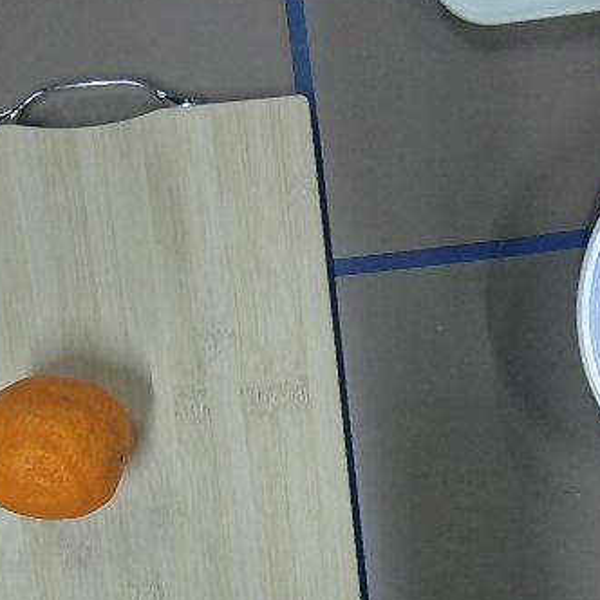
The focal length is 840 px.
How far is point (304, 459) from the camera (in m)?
0.48
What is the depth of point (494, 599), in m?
0.50
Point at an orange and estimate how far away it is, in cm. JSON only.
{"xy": [55, 440], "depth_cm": 40.7}
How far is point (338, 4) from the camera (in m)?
0.45
